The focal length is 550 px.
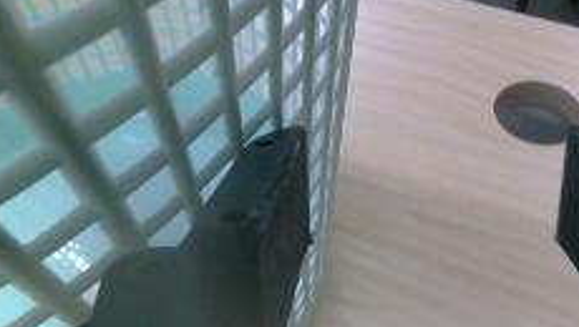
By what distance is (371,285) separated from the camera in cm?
24.1

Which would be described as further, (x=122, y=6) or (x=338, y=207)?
(x=338, y=207)

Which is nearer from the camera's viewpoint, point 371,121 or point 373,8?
point 371,121

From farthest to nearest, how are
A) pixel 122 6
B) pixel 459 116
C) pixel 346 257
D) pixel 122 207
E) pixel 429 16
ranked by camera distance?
pixel 429 16, pixel 459 116, pixel 346 257, pixel 122 207, pixel 122 6

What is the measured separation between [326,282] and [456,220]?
6.8cm

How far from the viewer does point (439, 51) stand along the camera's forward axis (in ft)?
1.08

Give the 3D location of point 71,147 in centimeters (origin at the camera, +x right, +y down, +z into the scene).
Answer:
(-2.6, -0.2, 7.2)

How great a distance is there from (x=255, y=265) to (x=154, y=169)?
24 mm

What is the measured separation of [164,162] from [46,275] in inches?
0.87

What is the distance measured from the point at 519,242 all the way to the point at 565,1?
1.33 metres

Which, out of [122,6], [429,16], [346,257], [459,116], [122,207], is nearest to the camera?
[122,6]

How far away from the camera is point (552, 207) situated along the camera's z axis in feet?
0.82

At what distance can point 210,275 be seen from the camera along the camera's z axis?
0.08 metres

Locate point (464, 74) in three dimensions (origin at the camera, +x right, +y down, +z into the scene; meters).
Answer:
(0.104, -0.053, 0.314)

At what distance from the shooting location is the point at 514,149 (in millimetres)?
274

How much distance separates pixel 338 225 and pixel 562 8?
132.4 centimetres

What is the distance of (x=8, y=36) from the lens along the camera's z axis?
0.06 meters

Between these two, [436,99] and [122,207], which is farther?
[436,99]

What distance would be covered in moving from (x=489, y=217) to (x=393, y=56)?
12.6 cm

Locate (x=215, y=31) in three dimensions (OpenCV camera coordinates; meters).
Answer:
(-0.011, -0.020, 0.083)

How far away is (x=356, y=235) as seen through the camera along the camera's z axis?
0.26 m

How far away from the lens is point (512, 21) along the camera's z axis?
340mm

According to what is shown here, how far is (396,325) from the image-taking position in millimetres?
228
